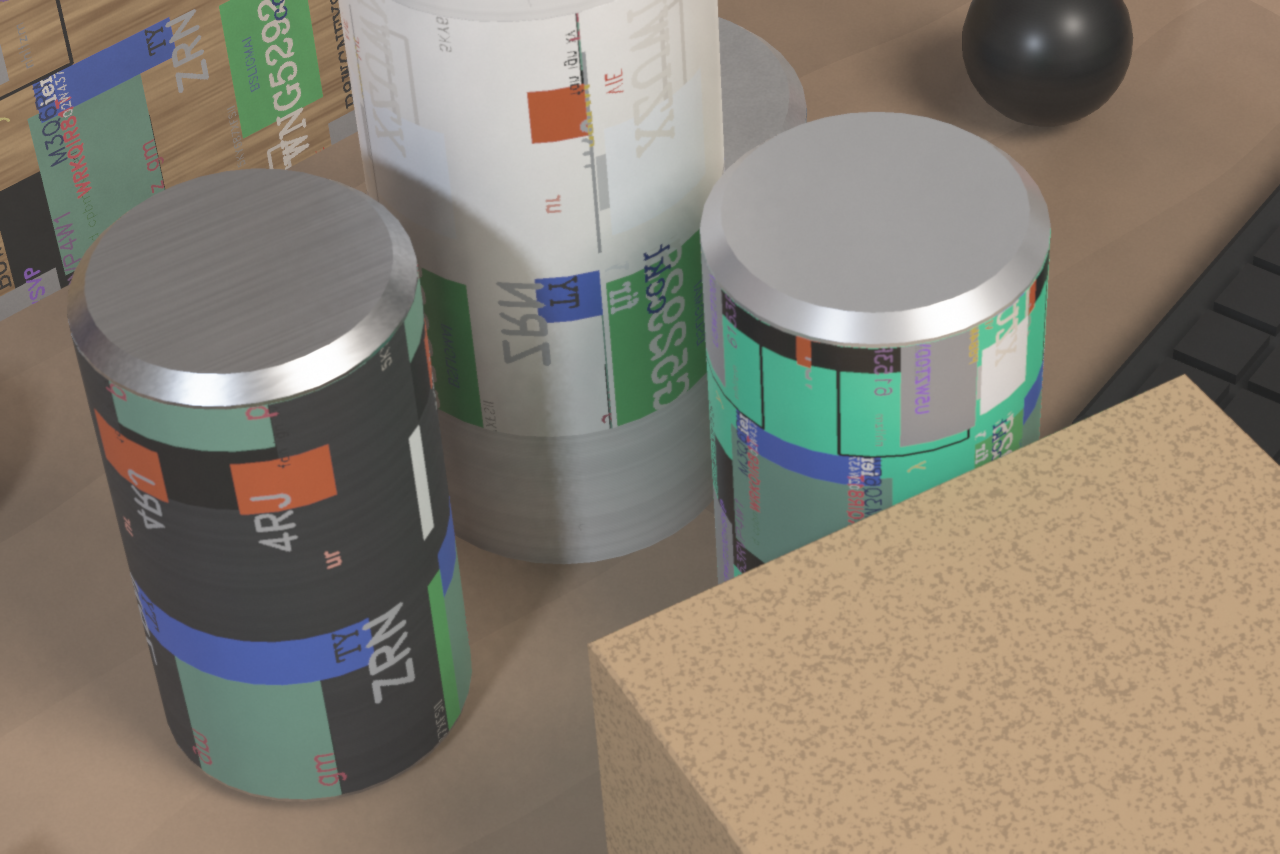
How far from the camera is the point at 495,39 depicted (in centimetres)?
58.3

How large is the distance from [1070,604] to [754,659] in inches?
2.28

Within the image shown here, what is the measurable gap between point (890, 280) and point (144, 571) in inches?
6.23

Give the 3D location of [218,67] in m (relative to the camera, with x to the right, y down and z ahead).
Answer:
(-0.165, -0.140, 1.201)

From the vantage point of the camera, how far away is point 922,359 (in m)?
0.56

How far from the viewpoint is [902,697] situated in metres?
0.54

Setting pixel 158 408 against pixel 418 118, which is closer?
pixel 158 408

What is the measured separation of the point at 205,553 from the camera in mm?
585

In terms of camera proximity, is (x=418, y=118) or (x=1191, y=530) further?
(x=418, y=118)

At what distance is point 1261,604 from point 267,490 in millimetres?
182

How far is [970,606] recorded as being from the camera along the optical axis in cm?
55.2

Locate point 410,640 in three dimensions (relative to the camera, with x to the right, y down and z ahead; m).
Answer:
(-0.046, 0.043, 0.616)

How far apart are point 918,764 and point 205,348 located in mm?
150

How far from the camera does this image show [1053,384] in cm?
71.7

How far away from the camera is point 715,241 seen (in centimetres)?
57.7

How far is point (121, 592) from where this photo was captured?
68.5cm

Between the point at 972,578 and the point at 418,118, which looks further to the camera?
the point at 418,118

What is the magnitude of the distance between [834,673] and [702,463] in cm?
14.8

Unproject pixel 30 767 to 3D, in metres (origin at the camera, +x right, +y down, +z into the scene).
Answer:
(-0.129, 0.072, 0.651)

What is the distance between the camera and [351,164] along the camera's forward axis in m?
0.79

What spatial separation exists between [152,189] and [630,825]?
0.69m
